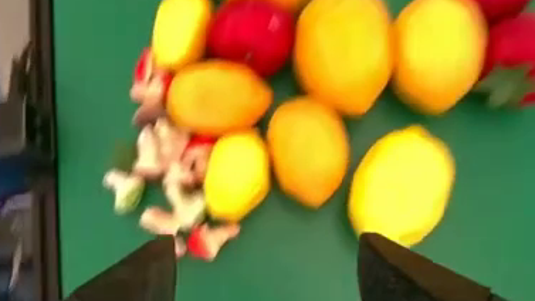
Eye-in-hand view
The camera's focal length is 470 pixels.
Q: Sliding the red strawberry at (532, 41) straight sideways in the image until it meets the fruit at (344, 47), which direction would it travel: right or left?
A) right B) left
A: B) left
Q: Which side of the red strawberry at (532, 41) is the midpoint between the red strawberry at (532, 41) and the fruit at (344, 47), left or right?
A) right B) left
A: B) left
